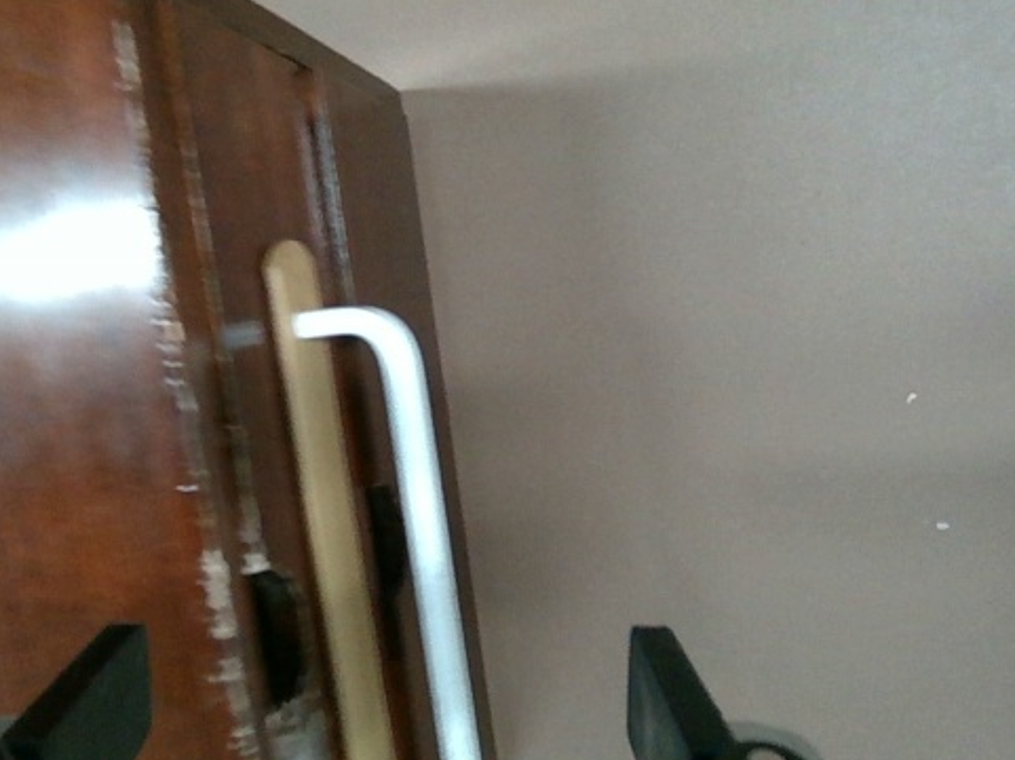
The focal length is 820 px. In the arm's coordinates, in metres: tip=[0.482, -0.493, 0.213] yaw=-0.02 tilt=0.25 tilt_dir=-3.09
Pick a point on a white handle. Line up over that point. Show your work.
White handle: pixel (412, 414)
Going straight down, the gripper lands at: (537, 443)
Error right in the image ≈ -0.014 m
Error up in the image ≈ 0.040 m
Image right, in the arm's axes = (cos(yaw), sin(yaw)) = (cos(-0.02), sin(-0.02)) = (1.000, -0.020)
Image up, in the arm's axes = (-sin(yaw), cos(yaw)) = (0.020, 1.000)
Move = error right × image right + error up × image up = -0.014 × (1.000, -0.020) + 0.040 × (0.020, 1.000) = (-0.013, 0.040) m
Goal = tip + move = (0.482, -0.493) + (-0.013, 0.040) = (0.469, -0.453) m
Length of the move = √((-0.013)² + 0.040²) = 0.042 m
Lined up to begin with (within 0.02 m)? 0.042 ≥ 0.02, so no
